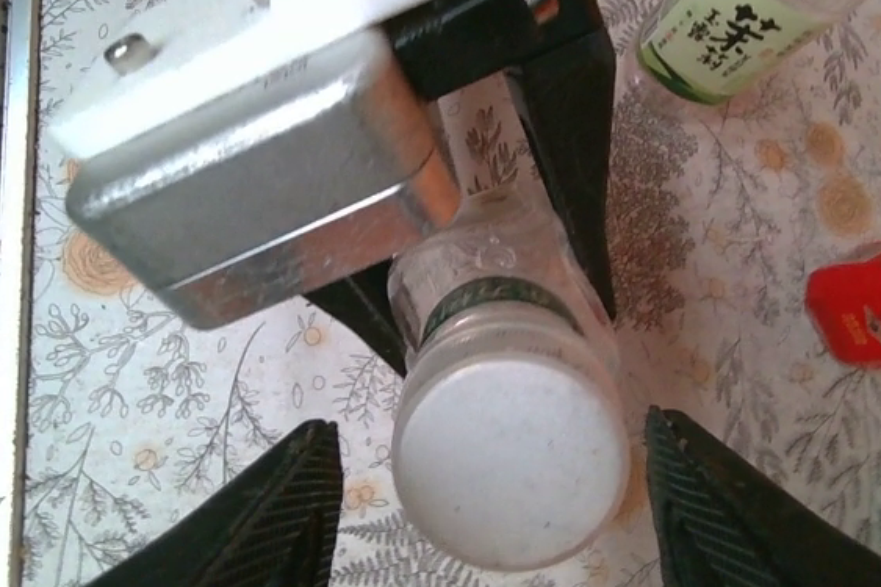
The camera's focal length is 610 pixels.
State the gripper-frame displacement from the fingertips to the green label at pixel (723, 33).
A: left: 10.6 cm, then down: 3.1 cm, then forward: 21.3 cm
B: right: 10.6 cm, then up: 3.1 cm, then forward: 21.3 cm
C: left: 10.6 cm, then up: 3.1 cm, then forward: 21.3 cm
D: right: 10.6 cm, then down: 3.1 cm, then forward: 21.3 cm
B: right: 10.6 cm, then up: 3.1 cm, then forward: 21.3 cm
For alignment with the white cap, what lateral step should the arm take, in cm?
Right: 0.3 cm
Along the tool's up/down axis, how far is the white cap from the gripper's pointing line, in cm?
Down: 0.9 cm
